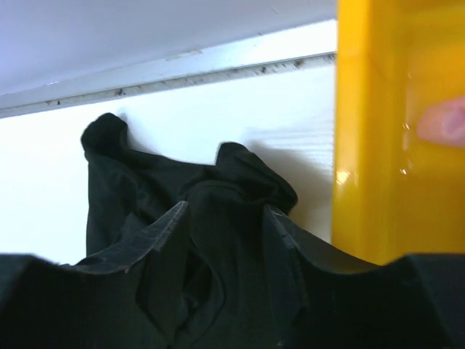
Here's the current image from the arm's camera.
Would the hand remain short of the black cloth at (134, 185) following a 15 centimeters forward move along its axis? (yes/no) no
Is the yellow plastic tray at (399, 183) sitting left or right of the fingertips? Right, as far as I can tell.
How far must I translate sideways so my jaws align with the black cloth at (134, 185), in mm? 79 millimeters to the left to line up with the black cloth at (134, 185).
